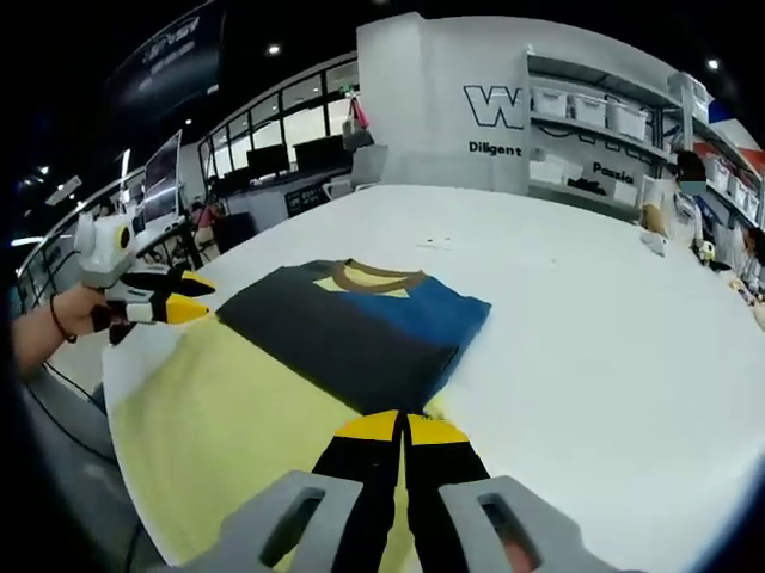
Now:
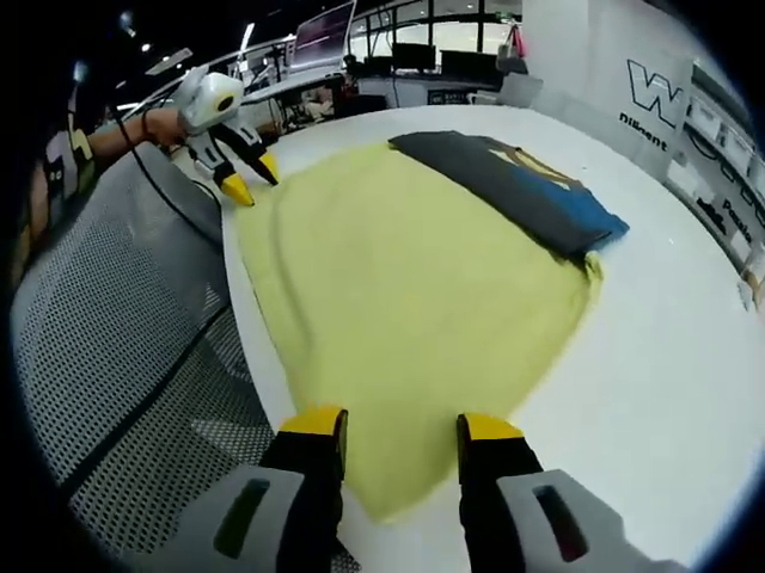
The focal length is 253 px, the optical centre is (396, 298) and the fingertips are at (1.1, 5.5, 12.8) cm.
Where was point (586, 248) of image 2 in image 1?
[426, 396]
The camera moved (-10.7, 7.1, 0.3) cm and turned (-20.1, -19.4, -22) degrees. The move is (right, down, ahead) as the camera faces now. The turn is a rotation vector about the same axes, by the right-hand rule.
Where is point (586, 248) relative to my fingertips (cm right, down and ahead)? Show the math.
In image 1: (426, 396)
Lens distortion: too large to triangulate
Depth: about 18.4 cm
Right of the camera: about 17.8 cm
Down from the camera: about -4.6 cm
Offset = (right, down, depth) - fingertips = (17.8, -4.6, 18.4) - (1.1, 5.5, 12.8) = (16.7, -10.1, 5.6) cm
Between the fingers? no
